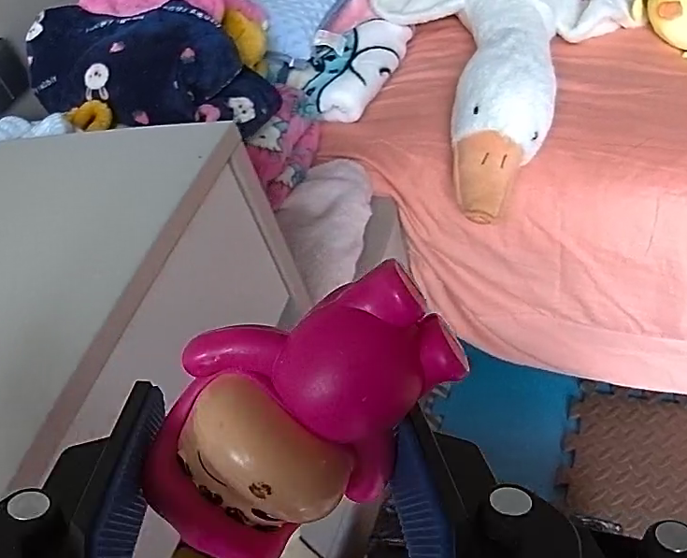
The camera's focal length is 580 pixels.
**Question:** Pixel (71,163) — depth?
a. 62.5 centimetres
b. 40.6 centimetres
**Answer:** b

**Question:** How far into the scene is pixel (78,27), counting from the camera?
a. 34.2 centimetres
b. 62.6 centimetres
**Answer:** b

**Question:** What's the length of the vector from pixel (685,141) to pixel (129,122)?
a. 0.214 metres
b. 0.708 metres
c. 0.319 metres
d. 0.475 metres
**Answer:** b

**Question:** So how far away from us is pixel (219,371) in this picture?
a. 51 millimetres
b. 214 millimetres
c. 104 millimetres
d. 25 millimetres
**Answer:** c

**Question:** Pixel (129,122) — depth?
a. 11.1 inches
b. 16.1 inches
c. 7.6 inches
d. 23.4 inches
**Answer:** d

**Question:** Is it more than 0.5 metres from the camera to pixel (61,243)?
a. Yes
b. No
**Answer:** b

